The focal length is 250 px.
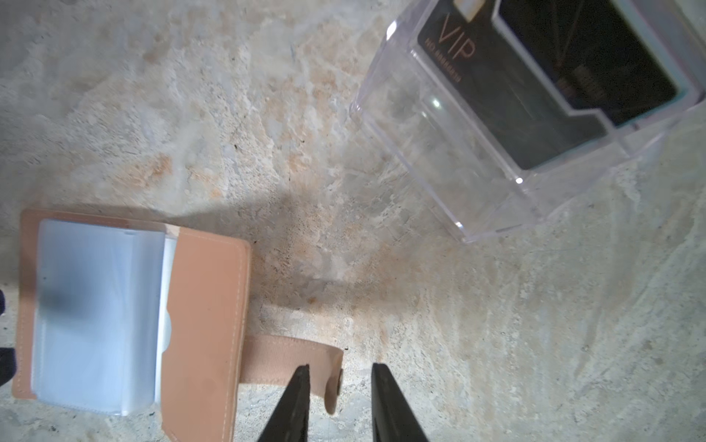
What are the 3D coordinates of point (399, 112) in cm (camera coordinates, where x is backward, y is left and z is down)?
(-15.3, -3.5, -7.0)

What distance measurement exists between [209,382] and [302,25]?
0.626ft

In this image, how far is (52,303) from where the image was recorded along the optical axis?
5.54 inches

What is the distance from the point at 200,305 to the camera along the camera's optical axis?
12.2 centimetres

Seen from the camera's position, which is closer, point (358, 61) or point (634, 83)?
point (634, 83)

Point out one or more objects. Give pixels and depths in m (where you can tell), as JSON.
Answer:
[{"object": "black VIP card", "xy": [477, 76], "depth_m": 0.119}, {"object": "clear plastic stand", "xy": [439, 153]}]

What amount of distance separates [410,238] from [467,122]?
0.076 meters

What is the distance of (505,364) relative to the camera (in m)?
0.164

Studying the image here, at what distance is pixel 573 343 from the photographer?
165mm

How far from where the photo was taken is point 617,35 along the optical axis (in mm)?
84

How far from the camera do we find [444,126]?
15.4 cm

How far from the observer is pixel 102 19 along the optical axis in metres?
0.145

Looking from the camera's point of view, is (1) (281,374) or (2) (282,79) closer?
(1) (281,374)

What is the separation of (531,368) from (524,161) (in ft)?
0.418

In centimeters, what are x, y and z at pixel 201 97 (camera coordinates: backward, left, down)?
(-14.9, 8.5, -7.7)

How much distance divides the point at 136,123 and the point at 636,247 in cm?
32.4

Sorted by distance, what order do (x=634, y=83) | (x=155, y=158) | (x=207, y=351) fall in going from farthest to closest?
(x=155, y=158), (x=207, y=351), (x=634, y=83)

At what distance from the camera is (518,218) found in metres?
0.159
